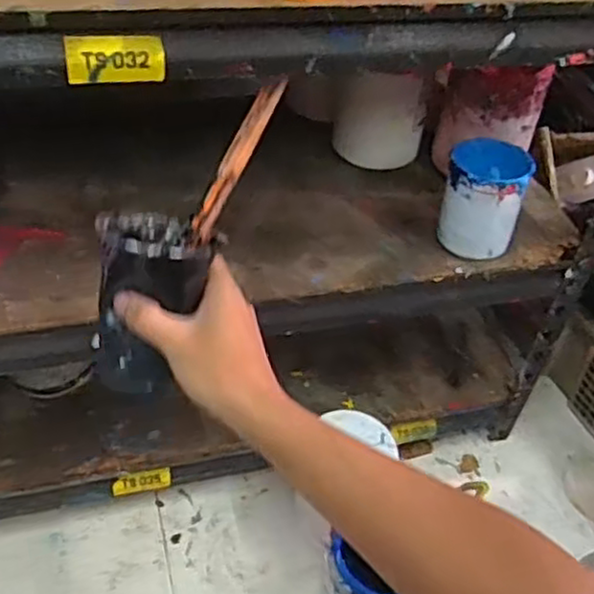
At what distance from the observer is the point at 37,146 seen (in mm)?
724

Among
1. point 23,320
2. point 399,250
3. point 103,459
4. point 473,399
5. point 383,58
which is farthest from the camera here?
point 473,399

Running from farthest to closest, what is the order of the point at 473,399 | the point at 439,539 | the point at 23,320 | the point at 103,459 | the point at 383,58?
the point at 473,399
the point at 103,459
the point at 23,320
the point at 383,58
the point at 439,539

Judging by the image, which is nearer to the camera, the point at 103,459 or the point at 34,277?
the point at 34,277

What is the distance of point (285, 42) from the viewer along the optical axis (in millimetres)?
449

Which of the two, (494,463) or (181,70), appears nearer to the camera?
(181,70)

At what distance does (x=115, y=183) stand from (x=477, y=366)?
51.5 cm

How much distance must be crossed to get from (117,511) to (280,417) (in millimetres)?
456

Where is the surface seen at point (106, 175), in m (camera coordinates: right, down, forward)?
(-0.208, -0.134, 0.759)

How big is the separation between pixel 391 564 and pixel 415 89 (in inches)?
18.66

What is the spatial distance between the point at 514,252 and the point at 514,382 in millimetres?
232

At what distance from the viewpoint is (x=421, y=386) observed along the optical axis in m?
0.873

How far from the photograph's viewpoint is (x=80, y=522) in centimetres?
82.3

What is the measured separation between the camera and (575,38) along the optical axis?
500 mm

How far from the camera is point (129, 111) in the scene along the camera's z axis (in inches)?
29.24

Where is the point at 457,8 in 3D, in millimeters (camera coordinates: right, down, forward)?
(108, -195, 458)

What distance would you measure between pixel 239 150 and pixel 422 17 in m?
0.159

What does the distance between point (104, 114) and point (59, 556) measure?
0.488 m

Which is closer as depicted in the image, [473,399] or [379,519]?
[379,519]

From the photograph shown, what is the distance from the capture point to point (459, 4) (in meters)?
0.459

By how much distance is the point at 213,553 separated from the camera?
2.644 feet

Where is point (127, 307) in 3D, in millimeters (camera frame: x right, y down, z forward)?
(-115, 6, 478)

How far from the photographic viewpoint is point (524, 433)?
3.126 feet
